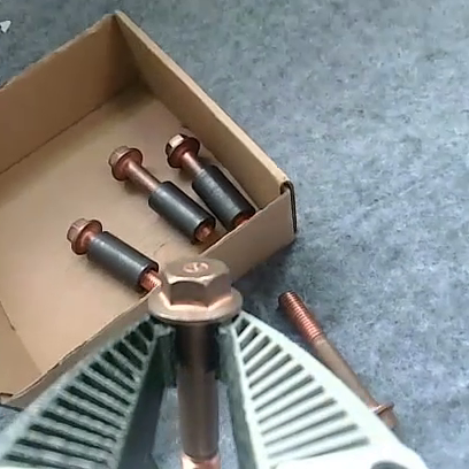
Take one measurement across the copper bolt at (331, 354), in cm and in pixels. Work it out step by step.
Actual size ≈ 7.4 cm
Edges: (280, 295), (395, 427)
Size in pixels = √((395 - 280)² + (427 - 295)²) = 175 px
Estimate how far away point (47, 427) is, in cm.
8.9
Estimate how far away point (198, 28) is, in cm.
34.4
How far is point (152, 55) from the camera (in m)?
0.277
